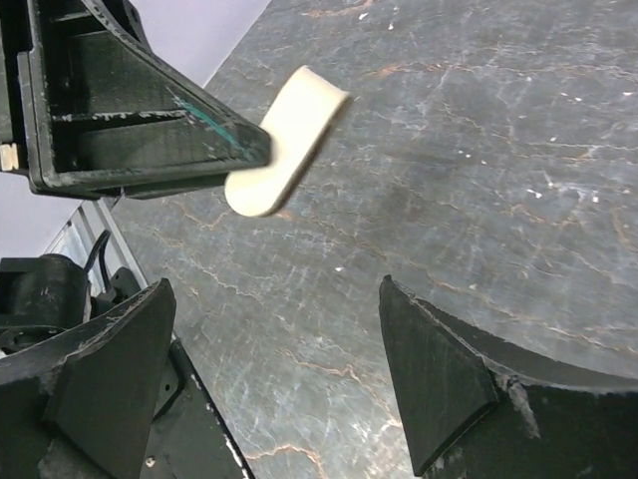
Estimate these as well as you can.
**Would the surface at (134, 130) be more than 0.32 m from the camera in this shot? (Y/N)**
N

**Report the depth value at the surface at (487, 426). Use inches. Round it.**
3 in.

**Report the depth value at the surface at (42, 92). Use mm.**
146 mm from the camera.

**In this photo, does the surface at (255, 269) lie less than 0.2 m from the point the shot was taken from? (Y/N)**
N

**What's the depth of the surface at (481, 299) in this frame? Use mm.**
Roughly 291 mm.

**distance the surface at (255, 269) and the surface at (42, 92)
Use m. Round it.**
roughly 0.27 m

